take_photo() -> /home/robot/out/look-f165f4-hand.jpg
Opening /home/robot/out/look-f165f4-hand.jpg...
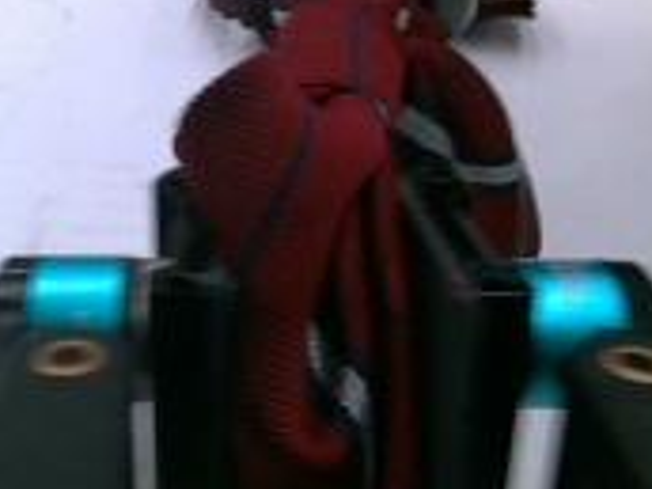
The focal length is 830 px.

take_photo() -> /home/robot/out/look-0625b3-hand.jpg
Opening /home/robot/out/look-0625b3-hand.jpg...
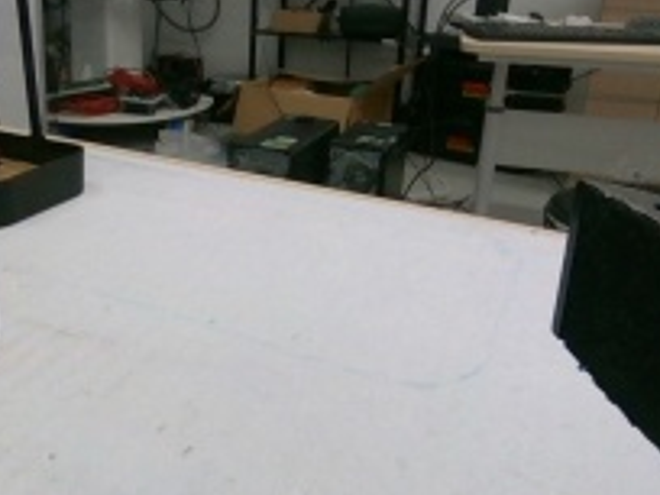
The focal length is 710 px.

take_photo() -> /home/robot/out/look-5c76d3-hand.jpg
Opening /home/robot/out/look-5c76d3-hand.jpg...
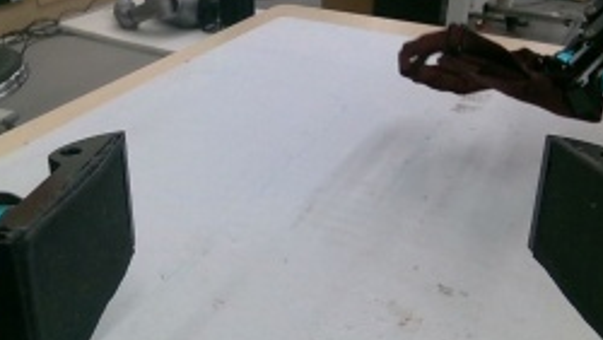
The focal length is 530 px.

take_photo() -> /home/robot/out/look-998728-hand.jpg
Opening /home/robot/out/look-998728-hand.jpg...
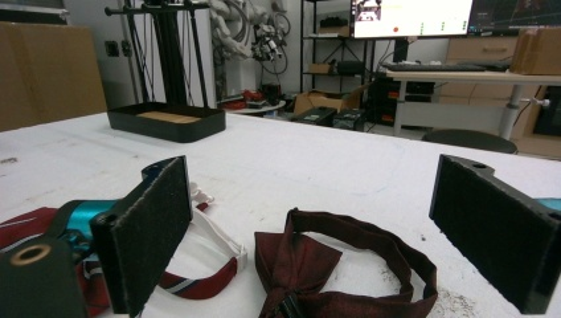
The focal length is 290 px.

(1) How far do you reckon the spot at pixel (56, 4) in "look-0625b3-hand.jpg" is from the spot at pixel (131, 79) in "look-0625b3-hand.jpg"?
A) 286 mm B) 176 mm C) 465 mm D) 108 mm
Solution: C)
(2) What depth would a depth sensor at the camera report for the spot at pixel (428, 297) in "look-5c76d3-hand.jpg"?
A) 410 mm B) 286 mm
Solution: B)
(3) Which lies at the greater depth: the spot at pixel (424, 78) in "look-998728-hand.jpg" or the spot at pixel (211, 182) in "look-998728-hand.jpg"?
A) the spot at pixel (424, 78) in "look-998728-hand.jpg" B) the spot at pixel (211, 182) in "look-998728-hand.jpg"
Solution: A)
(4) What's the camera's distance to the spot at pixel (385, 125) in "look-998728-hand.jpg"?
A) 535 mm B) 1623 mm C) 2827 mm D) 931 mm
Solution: C)
